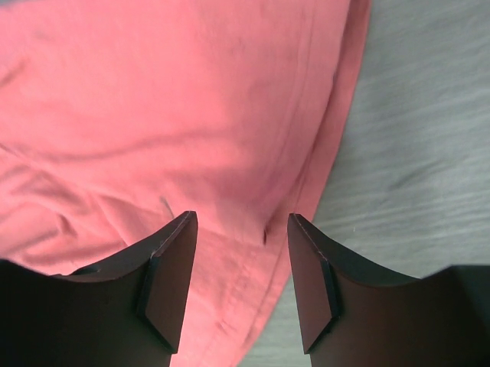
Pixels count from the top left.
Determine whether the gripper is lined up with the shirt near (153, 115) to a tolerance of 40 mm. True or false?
false

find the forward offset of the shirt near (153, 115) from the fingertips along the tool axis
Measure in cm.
8.4

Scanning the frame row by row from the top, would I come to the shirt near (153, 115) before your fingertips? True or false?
true

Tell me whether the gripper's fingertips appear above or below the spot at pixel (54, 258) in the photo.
above

